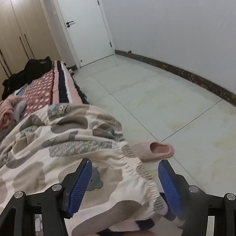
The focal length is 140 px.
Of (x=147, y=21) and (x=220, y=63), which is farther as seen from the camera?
(x=147, y=21)

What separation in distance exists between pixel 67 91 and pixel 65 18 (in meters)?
2.45

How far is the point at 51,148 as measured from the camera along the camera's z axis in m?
0.24

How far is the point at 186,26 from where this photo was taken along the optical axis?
3.194 ft

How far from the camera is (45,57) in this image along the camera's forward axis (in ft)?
5.76

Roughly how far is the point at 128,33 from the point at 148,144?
1.97m

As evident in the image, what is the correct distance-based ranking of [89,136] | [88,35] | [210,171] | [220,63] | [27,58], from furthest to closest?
[88,35], [27,58], [220,63], [210,171], [89,136]

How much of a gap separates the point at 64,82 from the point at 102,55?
94.78 inches

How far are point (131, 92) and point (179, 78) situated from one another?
0.59m

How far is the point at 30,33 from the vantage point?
4.667 ft

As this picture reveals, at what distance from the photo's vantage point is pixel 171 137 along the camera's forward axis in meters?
0.85

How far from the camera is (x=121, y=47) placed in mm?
2425

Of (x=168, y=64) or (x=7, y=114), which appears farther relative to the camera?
(x=168, y=64)

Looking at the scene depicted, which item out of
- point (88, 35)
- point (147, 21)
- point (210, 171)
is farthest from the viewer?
point (88, 35)

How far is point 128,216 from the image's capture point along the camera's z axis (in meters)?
0.15

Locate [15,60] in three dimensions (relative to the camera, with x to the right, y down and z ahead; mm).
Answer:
(-1563, -903, 1522)

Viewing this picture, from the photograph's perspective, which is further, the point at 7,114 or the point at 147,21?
the point at 147,21

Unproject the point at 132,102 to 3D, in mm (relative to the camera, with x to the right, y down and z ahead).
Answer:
(129, -145, 1253)

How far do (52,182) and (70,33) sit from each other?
277.5cm

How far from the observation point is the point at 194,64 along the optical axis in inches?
45.72

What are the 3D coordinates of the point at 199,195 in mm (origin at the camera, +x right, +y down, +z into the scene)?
(47, 44, 60)

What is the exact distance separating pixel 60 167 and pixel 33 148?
10.0cm

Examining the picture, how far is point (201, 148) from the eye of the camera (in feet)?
2.35
